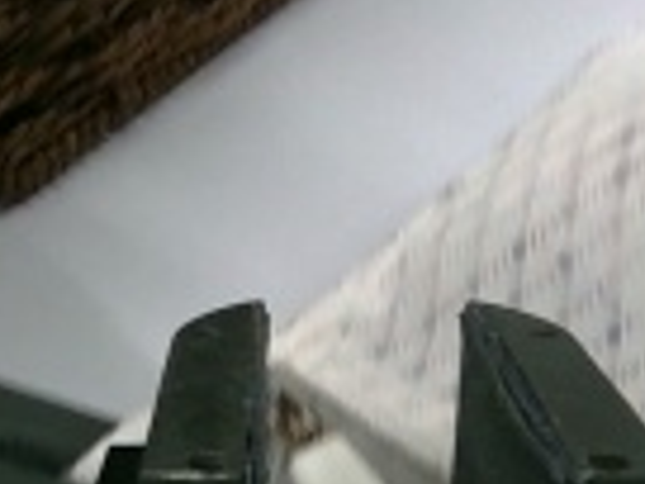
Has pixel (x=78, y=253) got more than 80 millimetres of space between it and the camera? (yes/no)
yes
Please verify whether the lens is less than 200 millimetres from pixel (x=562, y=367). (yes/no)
yes
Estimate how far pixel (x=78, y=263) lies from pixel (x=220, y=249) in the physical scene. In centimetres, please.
~2.7 centimetres
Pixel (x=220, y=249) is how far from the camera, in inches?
~7.3 inches
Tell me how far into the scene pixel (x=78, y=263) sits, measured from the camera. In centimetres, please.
~18.7 centimetres
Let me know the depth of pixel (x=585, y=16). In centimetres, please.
~20.8 centimetres
